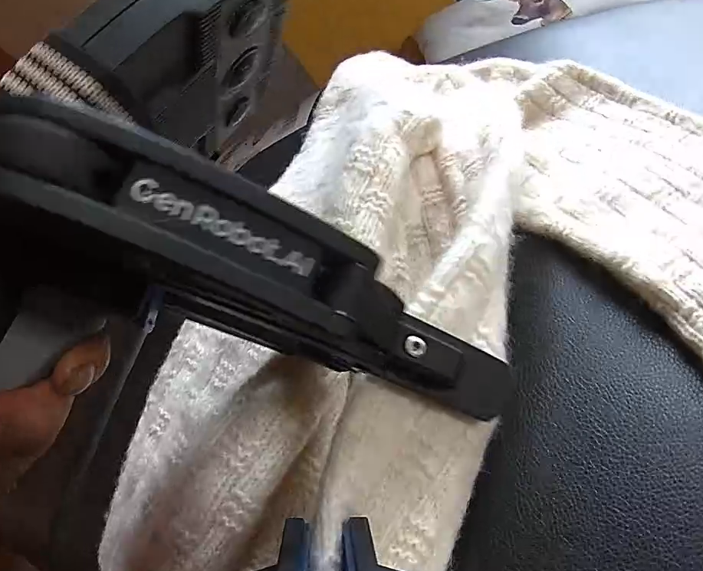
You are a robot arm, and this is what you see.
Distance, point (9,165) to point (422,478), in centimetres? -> 12.6 centimetres.
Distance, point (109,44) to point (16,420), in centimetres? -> 8.0 centimetres.
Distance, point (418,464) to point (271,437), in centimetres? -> 4.3 centimetres.
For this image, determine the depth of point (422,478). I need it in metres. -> 0.126 metres.
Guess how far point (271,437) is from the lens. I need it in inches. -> 5.0 inches.
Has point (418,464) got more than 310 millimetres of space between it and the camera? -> No.
